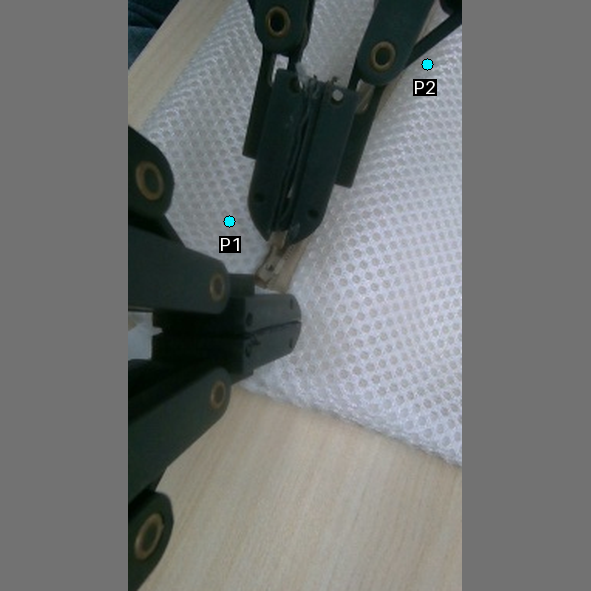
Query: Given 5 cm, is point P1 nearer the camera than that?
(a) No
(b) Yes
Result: (a)
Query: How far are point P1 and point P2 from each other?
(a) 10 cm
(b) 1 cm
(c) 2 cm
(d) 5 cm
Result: (a)
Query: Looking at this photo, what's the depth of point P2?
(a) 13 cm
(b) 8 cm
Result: (a)
